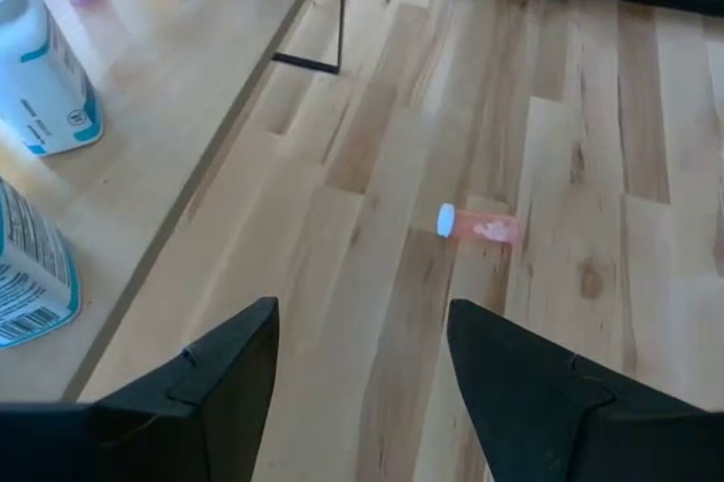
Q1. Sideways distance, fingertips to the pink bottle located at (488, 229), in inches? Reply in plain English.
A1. The sideways correction needed to align the end effector with the pink bottle located at (488, 229) is 4.8 in to the right.

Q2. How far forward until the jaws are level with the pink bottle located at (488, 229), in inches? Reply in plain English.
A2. The remaining forward travel before the fingers are even with the pink bottle located at (488, 229) is 10.2 in.

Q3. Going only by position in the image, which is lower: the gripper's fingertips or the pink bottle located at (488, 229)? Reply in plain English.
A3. In the image, the gripper's fingertips appear lower than the pink bottle located at (488, 229).

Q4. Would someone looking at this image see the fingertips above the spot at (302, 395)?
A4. Yes.

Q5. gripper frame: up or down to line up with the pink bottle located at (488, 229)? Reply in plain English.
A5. In the gripper's own frame, pointing straight at the pink bottle located at (488, 229) requires the gripper to move down.

